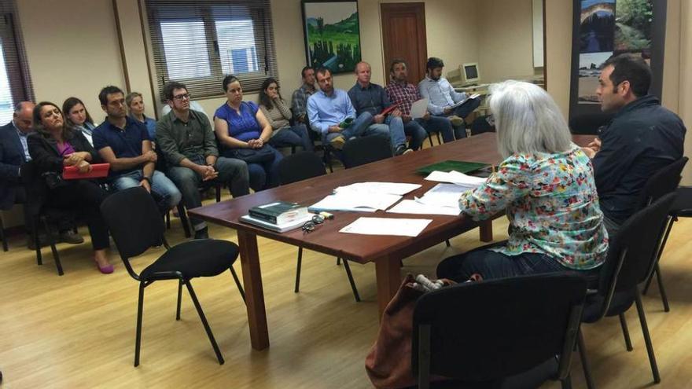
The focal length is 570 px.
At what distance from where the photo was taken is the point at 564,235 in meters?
1.86

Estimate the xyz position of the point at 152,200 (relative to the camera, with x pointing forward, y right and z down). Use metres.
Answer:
(2.79, -0.95, 0.03)

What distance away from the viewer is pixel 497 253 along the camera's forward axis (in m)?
2.04

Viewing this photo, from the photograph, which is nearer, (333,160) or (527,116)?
(527,116)

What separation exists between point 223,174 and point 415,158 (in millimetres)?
1960

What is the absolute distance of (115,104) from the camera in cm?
429

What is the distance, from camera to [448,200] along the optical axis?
225 cm

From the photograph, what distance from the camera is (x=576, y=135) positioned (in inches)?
149

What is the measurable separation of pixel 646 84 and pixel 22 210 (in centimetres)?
494

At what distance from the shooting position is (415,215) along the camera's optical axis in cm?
211

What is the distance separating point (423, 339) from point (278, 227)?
2.97 feet

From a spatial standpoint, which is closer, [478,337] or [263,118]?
[478,337]

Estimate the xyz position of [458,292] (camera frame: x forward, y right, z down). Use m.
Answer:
(1.24, 0.25, 0.22)

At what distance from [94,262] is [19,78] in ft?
7.10

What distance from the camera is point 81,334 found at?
2959 millimetres

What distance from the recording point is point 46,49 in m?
5.23

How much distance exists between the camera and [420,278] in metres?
1.50

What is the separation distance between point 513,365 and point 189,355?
1730mm

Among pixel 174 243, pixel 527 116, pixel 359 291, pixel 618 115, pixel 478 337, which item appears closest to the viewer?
pixel 478 337

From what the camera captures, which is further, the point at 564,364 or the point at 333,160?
the point at 333,160

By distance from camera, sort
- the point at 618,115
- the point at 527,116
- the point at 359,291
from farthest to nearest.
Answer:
the point at 359,291, the point at 618,115, the point at 527,116

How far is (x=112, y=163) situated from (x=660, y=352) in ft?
12.3

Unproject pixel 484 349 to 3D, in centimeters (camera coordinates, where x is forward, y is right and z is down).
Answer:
(135, 33, 37)
